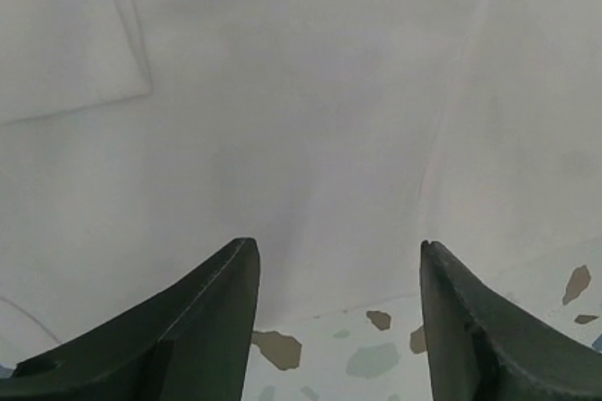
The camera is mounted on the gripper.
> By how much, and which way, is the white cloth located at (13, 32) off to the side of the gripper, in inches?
Left 4.0 inches.
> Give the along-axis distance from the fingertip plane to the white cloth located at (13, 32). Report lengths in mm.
63 millimeters.
